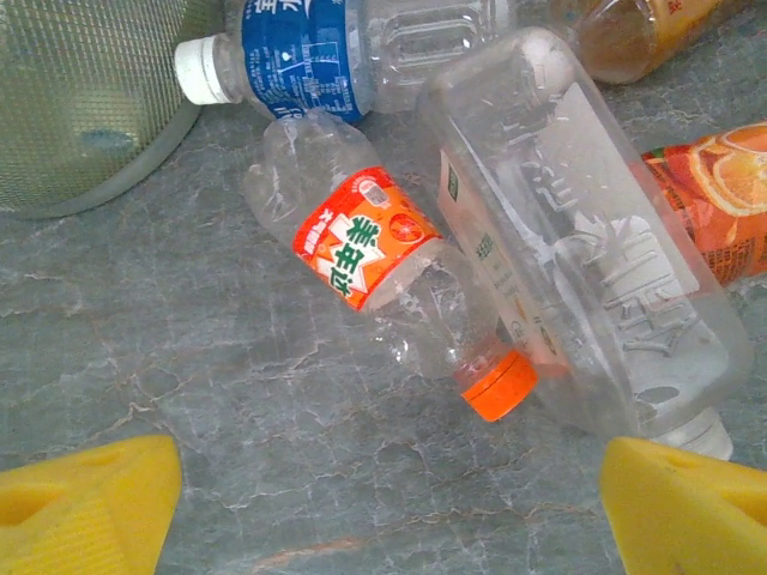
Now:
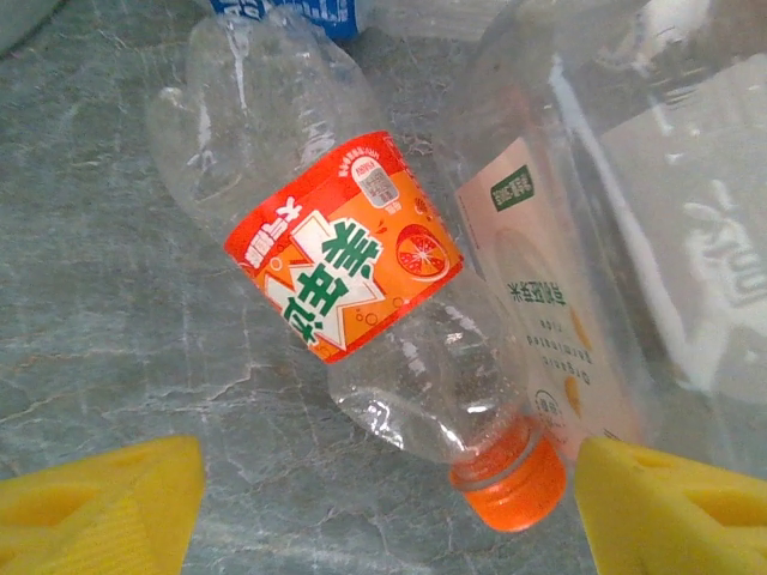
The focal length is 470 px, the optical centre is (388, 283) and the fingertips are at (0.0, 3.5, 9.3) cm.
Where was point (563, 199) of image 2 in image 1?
[470, 177]
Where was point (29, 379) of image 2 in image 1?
[177, 367]
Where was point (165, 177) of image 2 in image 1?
[256, 213]
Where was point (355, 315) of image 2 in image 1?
[369, 269]
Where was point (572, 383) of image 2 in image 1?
[518, 301]
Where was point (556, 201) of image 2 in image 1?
[470, 180]
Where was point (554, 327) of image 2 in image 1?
[499, 266]
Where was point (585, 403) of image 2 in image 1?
[526, 312]
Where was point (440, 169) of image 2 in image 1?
[427, 191]
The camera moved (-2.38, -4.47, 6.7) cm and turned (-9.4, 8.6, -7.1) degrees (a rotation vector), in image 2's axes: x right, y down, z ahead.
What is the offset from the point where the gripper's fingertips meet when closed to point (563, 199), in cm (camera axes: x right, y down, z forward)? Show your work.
Same point in image 1: (470, 177)
Lens distortion: small
Corrected for the turn = (470, 177) rotated by (9.4, -8.6, 7.1) degrees = (419, 102)
Shift in x = 419 - 563 = -144 px
Pixels from centre = 419 - 388 = 31 px
Depth = (focal length · move right - pixels from centre · move ahead) / shift = (470 · (-2.38) - 31 · 6.7) / (-144) = (-1118.6 - 207.7) / (-144) = -1326.3 / (-144) = 9.2 cm
Right of the camera = (x - centre x) · depth / focal length = (563 - 388) · 9.2 / 470 = 3.4 cm
Down from the camera = (y - centre y) · depth / focal length = (199 - 283) · 9.2 / 470 = -1.6 cm
From the fingertips = (right, down, depth) - fingertips = (3.4, -1.6, 9.2) - (0.0, 3.5, 9.3) = (3.4, -5.1, -0.1) cm
Between the fingers? no
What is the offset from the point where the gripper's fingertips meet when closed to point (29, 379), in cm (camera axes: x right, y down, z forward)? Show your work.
Same point in image 1: (177, 367)
Lens distortion: small
Corrected for the turn = (177, 367) rotated by (9.4, -8.6, 7.1) degrees = (84, 260)
Shift in y = 260 - 379 = -119 px
Pixels from centre = 260 - 283 = -23 px
Depth = (focal length · move down - pixels from centre · move ahead) / shift = (470 · (-4.47) - (-23) · 6.7) / (-119) = (-2100.9 - (-154.1)) / (-119) = -1946.8 / (-119) = 16.4 cm
Right of the camera ≈ -12.7 cm
Down from the camera ≈ 3.4 cm
From the fingertips = (right, down, depth) - fingertips = (-12.7, 3.4, 16.4) - (0.0, 3.5, 9.3) = (-12.7, -0.1, 7.1) cm
Between the fingers? no
